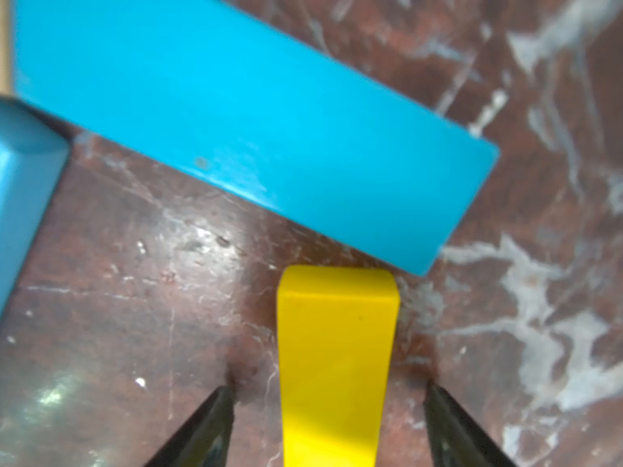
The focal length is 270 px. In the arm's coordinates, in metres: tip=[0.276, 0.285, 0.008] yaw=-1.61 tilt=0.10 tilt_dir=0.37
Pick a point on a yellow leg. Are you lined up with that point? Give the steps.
Yellow leg: pixel (336, 356)
Going straight down, the gripper lands at: (330, 395)
Error right in the picture: about 0.002 m
Error up in the picture: about 0.029 m
Picture right, in the arm's axes = (cos(yaw), sin(yaw)) = (cos(-1.61), sin(-1.61)) = (-0.039, -0.999)
Picture up, in the arm's axes = (-sin(yaw), cos(yaw)) = (0.999, -0.039)
Move = error right * picture right + error up * picture up = 0.002 * (-0.039, -0.999) + 0.029 * (0.999, -0.039) = (0.029, -0.003) m
Goal = tip + move = (0.276, 0.285) + (0.029, -0.003) = (0.305, 0.282) m
Length of the move = sqrt(0.029^2 + (-0.003)^2) = 0.029 m
Lined up (within 0.02 m)? 0.029 >= 0.02, so no
